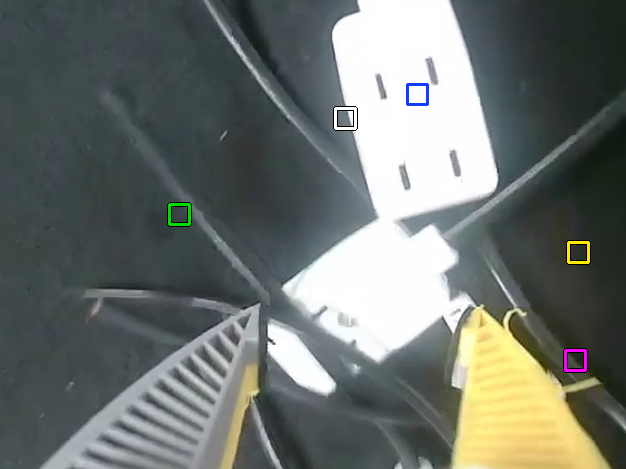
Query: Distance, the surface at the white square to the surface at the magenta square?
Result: 90 mm
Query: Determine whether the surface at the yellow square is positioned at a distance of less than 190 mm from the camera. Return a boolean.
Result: True
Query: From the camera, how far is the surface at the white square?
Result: The depth is 146 mm.
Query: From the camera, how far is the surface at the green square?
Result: It's roughly 159 mm from the lens.
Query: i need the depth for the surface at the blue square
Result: About 139 mm.
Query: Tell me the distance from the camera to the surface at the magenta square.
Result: I'd estimate 148 mm.
